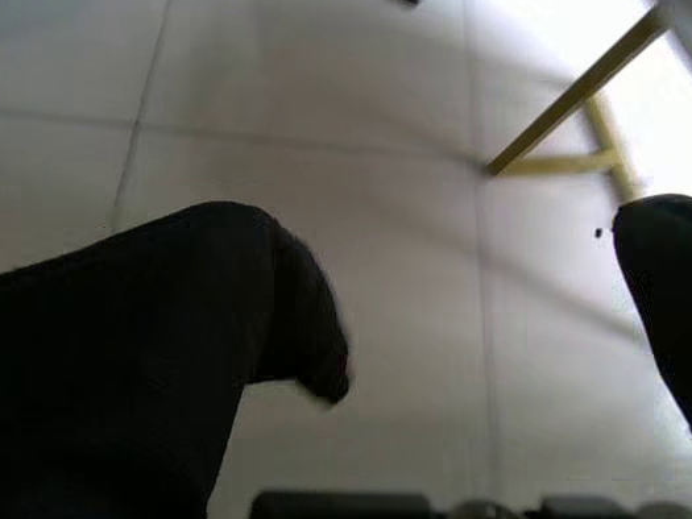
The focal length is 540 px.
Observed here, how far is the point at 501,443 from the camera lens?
71.8 cm

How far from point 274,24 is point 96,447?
0.907 meters

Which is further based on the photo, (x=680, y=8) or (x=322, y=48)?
(x=322, y=48)

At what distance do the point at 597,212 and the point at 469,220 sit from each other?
0.239 metres

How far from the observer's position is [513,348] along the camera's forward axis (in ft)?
2.517

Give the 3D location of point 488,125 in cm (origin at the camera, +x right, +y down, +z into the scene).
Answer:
(24.4, -22.8, 87.0)

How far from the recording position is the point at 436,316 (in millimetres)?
761

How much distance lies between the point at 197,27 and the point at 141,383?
89.3 centimetres

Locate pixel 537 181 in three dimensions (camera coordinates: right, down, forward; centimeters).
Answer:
(32.7, -13.3, 86.7)

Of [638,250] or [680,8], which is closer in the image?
[638,250]

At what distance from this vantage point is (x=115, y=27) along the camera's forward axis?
821 millimetres

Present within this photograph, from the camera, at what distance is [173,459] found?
2.87 inches

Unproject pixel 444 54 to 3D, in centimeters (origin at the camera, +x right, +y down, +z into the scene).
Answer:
(17.6, -36.3, 89.9)

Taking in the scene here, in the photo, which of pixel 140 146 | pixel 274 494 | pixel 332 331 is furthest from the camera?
pixel 140 146

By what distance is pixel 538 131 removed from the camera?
69.9 cm

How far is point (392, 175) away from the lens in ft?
2.686

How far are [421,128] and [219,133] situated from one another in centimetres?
32.5

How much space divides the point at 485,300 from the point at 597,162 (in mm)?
327

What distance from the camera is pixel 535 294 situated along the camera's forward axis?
801 millimetres

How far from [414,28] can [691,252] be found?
36.33 inches

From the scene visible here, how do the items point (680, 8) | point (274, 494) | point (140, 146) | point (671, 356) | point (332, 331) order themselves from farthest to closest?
point (140, 146) > point (680, 8) > point (332, 331) > point (671, 356) > point (274, 494)

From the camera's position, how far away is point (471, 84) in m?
0.889

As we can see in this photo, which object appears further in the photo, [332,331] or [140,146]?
[140,146]
